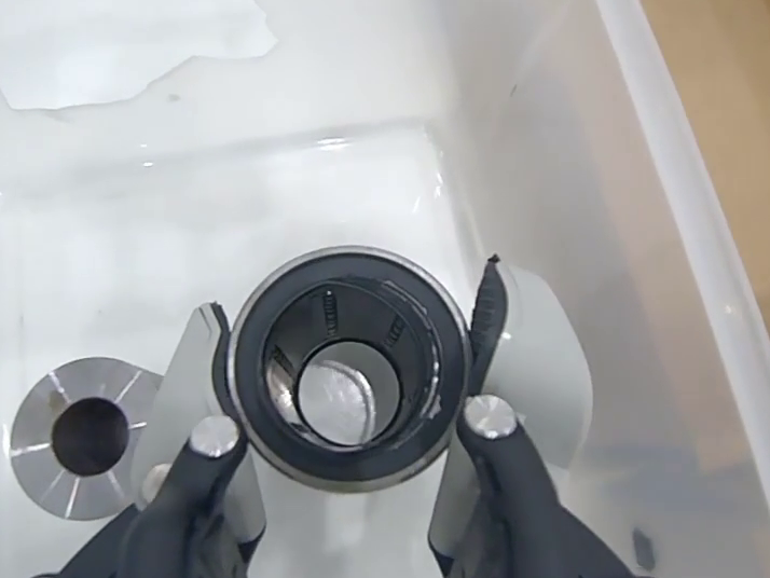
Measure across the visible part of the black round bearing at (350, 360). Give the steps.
Physical size ≈ 4.9 cm
Opposite edges: (309, 484), (387, 252)
Size in the image = √((387 - 309)² + (484 - 252)²) = 245 px
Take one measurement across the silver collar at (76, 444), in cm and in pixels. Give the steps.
Physical size ≈ 3.7 cm
Opposite edges: (59, 516), (98, 357)
Size in the image = √((98 - 59)² + (516 - 357)²) = 164 px
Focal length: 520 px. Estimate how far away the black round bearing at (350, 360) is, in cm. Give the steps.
Distance = focal length · physical size / size in the image = 520 · 4.9 / 245 = 10.4 cm
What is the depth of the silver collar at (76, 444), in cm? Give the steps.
Distance = focal length · physical size / size in the image = 520 · 3.7 / 164 = 11.7 cm
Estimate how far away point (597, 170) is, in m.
0.11
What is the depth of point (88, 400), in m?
0.12
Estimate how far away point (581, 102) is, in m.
0.12
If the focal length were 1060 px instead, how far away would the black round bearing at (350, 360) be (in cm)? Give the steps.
Distance = focal length · physical size / size in the image = 1060 · 4.9 / 245 = 21.2 cm
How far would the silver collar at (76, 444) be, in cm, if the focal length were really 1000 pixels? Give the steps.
Distance = focal length · physical size / size in the image = 1000 · 3.7 / 164 = 22.6 cm
